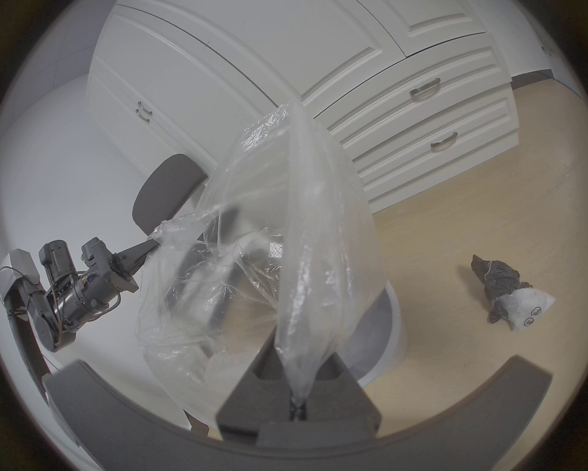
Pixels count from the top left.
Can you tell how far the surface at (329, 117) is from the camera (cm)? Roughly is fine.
It's 40 cm away.

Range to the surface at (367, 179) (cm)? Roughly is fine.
Depth: 53 cm.

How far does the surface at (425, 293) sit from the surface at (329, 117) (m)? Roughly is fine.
My estimate is 0.56 m.

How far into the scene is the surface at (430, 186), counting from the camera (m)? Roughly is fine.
Its depth is about 0.48 m.

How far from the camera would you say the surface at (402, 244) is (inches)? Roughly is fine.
It's about 18 in away.

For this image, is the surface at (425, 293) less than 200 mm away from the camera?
No.

